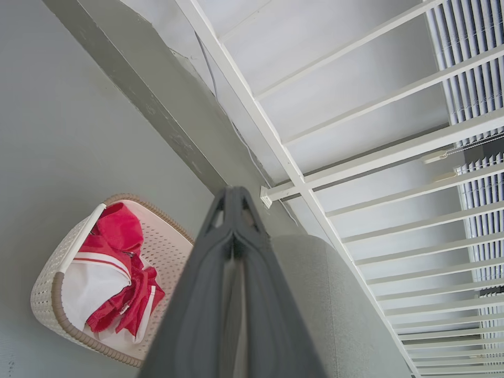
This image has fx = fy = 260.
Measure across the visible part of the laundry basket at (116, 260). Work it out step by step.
Real span ≈ 22.2 cm
Edge pixels: (79, 344), (143, 201)
Apparent span = sqrt((143 - 79)^2 + (344 - 201)^2) = 157 px
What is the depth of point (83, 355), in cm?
41.2
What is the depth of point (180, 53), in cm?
92.0
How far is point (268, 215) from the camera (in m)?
1.029
